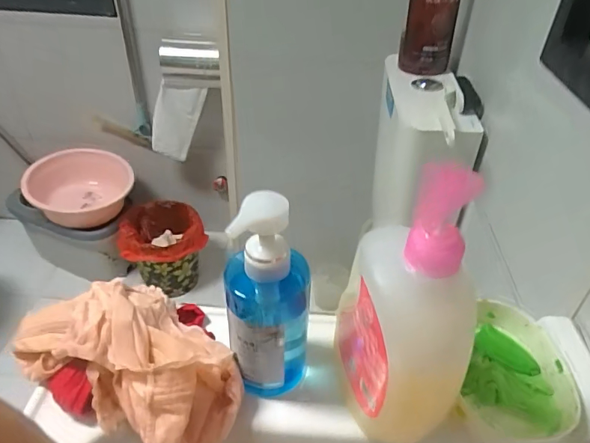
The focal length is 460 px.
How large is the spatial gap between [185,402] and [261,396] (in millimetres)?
91

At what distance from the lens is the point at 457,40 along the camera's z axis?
872 millimetres

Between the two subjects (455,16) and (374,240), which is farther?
(455,16)

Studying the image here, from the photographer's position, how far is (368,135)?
1.682 metres

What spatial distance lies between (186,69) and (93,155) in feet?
1.677

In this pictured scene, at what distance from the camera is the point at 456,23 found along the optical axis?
851mm

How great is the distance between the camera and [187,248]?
1.574 metres

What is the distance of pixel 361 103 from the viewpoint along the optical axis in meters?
1.569

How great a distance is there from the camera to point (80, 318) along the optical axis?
1.269ft

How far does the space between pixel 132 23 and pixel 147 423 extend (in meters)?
1.641

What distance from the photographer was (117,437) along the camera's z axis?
0.384 metres

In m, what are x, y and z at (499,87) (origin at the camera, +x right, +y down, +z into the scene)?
(0.356, -0.234, 0.805)

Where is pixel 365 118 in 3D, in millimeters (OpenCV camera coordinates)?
(250, -364, 1635)

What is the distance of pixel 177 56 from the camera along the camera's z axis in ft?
4.834

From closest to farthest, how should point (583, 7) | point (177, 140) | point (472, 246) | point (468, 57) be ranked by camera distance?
1. point (583, 7)
2. point (472, 246)
3. point (468, 57)
4. point (177, 140)

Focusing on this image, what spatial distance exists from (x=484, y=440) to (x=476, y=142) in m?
0.455

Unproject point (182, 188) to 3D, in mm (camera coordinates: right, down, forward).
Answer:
(-473, -137, 1944)

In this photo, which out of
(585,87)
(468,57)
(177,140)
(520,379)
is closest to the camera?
(585,87)

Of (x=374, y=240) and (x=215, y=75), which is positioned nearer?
(x=374, y=240)

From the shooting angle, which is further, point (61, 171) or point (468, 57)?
point (61, 171)

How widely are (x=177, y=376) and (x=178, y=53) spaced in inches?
52.47

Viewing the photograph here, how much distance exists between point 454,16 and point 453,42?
0.047m

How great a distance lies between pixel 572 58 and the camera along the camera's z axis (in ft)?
0.986
